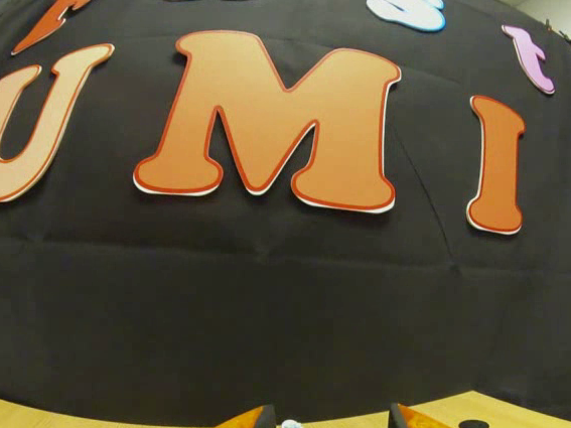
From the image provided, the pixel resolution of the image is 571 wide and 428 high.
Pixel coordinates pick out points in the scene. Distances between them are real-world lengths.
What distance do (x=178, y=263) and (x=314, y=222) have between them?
0.678 feet

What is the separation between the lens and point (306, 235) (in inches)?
18.47

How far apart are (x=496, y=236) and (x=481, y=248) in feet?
0.189

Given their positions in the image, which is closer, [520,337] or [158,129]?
[158,129]

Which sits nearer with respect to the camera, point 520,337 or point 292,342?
point 292,342

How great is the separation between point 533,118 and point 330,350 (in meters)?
0.823

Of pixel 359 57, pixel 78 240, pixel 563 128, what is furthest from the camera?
pixel 563 128

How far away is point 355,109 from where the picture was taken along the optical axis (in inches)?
19.85

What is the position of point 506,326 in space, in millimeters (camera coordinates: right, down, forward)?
(481, 265, 542)

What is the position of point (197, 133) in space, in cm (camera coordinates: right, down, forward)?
(-12.8, -13.5, 44.5)

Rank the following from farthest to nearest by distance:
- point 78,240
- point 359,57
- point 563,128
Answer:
1. point 563,128
2. point 359,57
3. point 78,240

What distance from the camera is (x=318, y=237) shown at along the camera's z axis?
473 millimetres

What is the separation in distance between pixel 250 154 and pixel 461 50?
594mm

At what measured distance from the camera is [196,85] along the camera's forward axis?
17.75 inches

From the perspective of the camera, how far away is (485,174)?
56.1 centimetres

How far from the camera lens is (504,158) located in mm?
582

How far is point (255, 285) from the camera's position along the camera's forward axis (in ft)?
1.460

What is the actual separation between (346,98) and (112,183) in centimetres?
39.0

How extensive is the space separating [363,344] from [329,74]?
1.696ft

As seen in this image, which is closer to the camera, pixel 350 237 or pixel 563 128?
pixel 350 237

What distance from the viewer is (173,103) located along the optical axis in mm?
443

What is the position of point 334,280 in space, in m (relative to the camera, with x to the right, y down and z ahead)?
(0.074, 0.113, 0.471)

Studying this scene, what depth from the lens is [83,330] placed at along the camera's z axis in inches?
14.94
